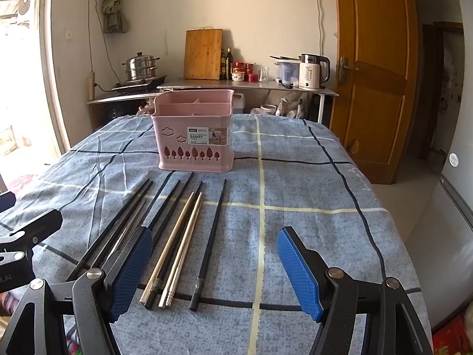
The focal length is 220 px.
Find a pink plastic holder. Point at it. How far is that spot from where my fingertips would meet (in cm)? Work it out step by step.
Where the fingertips would meet: pixel (214, 234), depth ≈ 12.9 cm
Pink plastic holder: pixel (192, 121), depth ≈ 36.5 cm
Ahead = object depth - fingertip depth = 36.5 - 12.9 = 23.6 cm
Right of the fingertips ≈ -3.7 cm
Down from the fingertips ≈ -13.1 cm
Straight-line distance = √(ahead² + right² + down²) = √(23.6² + (-3.7)² + (-13.1)²) = 27.2 cm
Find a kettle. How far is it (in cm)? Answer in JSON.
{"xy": [312, 78], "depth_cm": 113.8}
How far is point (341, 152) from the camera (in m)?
0.46
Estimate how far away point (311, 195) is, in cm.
32.6
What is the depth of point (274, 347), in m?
0.14
